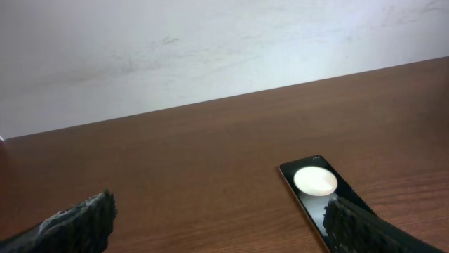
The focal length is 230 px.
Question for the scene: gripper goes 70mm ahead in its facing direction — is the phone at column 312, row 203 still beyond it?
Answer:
yes
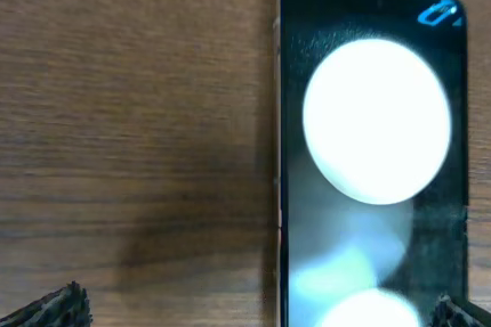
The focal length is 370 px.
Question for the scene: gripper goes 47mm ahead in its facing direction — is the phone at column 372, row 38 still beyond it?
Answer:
yes
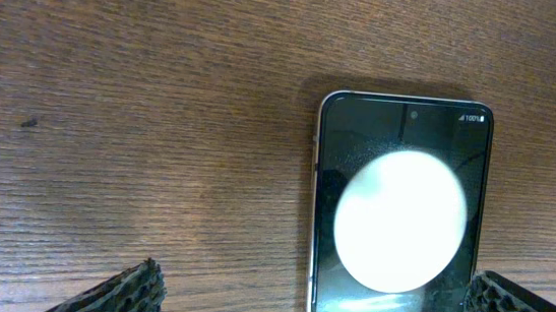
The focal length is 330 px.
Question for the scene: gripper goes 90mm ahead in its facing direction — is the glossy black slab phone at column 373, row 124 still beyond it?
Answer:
no
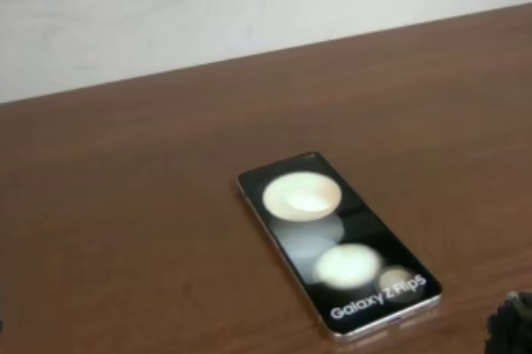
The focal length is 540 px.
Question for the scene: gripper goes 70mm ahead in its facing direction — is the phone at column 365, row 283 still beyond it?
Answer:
yes
